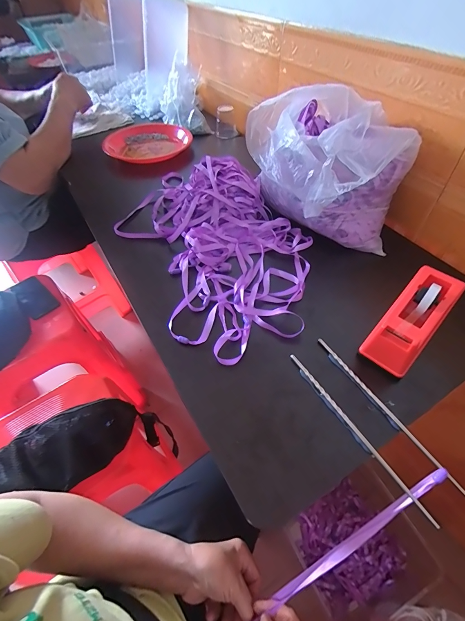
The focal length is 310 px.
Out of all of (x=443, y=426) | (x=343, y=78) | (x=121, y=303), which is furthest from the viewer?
(x=121, y=303)

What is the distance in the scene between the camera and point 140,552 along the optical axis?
14.41 inches

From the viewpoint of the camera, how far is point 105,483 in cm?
60.0

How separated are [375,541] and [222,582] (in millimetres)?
714

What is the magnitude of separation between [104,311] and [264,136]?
1.16m

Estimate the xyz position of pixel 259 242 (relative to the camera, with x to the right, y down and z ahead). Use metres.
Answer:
(0.051, -0.126, 0.576)

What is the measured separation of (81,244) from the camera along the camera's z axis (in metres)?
1.11

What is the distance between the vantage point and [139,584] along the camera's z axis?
1.221 ft

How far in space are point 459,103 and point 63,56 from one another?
5.220 feet

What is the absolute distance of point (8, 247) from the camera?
0.99 m

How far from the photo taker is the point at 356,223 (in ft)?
1.76

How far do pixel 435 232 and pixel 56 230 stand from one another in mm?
1086

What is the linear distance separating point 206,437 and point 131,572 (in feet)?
0.61

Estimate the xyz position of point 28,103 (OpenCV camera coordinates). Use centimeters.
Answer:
(-72.2, -73.4, 109.8)

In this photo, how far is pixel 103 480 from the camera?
594mm

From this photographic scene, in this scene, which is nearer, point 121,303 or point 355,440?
point 355,440

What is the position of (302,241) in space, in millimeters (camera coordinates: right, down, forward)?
(126, -125, 558)

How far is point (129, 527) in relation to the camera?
38.6 cm

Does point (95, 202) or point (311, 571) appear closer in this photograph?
point (311, 571)

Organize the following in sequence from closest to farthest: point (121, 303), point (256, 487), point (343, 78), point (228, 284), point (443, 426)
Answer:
point (256, 487)
point (228, 284)
point (343, 78)
point (443, 426)
point (121, 303)

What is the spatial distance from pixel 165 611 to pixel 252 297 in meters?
0.41

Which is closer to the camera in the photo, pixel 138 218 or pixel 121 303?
pixel 138 218

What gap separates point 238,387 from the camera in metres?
0.39
